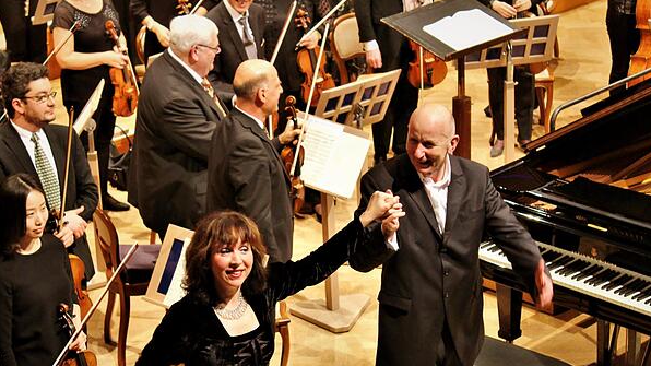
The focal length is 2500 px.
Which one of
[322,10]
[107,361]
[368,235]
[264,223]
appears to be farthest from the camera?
[322,10]

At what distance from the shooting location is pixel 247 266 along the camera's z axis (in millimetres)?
6865

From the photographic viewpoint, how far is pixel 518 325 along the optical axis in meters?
9.94

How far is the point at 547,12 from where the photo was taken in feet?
50.2

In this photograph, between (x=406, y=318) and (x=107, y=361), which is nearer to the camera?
(x=406, y=318)

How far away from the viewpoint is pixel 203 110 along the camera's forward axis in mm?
10182

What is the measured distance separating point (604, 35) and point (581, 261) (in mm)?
10830

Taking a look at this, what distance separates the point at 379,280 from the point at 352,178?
198 centimetres

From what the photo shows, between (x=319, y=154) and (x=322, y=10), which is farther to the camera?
(x=322, y=10)

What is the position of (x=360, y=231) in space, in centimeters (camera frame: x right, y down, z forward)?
(11, 14, 744)

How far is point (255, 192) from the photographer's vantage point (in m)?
8.97

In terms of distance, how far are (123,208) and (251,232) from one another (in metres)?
7.05

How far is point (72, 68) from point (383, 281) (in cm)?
474

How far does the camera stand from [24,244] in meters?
8.16

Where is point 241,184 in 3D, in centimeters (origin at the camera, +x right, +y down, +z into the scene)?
(-30, 0, 895)

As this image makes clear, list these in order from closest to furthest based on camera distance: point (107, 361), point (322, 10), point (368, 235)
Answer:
point (368, 235)
point (107, 361)
point (322, 10)

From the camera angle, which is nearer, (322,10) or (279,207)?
(279,207)

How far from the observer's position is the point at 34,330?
8.19 meters

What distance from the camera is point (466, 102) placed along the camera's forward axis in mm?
10899

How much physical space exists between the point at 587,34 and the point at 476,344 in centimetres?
1181

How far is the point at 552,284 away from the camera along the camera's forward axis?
27.7ft

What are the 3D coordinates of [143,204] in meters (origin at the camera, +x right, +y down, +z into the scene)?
(-0.77, 0.09, 10.60)

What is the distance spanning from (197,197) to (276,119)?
2.20 metres
